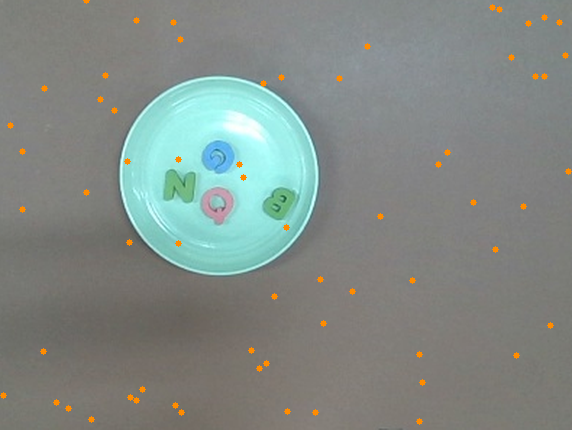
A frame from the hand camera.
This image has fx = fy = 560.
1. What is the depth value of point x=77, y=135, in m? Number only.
0.571
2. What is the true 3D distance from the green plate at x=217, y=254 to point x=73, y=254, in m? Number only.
0.157
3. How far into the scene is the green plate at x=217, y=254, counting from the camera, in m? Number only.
0.580
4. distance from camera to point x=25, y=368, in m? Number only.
0.601
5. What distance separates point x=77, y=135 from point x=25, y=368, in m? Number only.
0.267
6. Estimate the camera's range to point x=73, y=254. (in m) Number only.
0.587
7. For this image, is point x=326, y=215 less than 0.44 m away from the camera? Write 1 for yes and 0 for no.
0
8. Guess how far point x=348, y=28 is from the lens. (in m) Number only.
0.569
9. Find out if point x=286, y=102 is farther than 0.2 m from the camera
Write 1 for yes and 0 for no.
1
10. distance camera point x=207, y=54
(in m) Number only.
0.566
